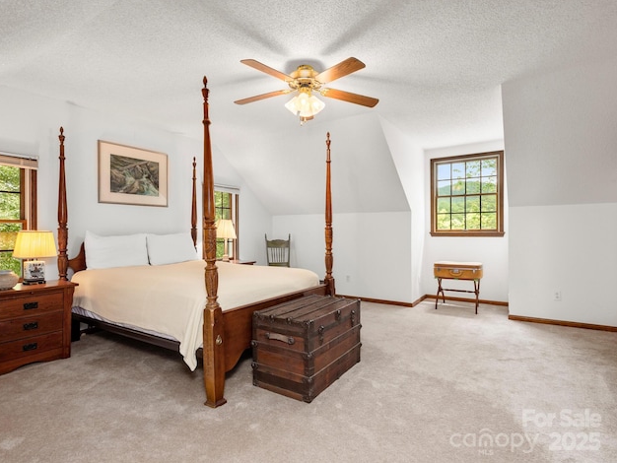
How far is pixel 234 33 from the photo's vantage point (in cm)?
242

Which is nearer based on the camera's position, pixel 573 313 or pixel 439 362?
pixel 439 362

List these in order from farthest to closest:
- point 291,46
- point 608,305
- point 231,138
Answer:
point 231,138 > point 608,305 > point 291,46

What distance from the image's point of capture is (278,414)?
221 centimetres

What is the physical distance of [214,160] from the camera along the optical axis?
5.51 metres

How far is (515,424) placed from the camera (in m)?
2.09

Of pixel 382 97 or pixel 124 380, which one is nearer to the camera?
pixel 124 380

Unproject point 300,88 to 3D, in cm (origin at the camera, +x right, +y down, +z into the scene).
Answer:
(-6, -112, 283)

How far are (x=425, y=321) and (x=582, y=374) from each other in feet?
5.81

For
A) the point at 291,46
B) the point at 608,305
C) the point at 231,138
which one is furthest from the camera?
the point at 231,138

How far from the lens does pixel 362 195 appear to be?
5.38m

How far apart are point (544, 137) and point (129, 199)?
4.59m

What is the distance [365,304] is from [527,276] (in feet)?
7.00

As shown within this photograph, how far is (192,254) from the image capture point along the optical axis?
456 cm

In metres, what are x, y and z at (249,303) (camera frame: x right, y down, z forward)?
(-0.44, 0.54, 2.71)

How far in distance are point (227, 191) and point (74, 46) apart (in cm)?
310

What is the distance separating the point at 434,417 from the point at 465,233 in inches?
149

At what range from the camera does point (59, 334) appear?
3108mm

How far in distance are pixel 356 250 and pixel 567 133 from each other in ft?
10.2

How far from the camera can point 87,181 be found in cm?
400

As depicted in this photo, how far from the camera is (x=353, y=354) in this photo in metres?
2.96

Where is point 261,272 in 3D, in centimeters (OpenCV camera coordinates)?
(-45, 39, 348)
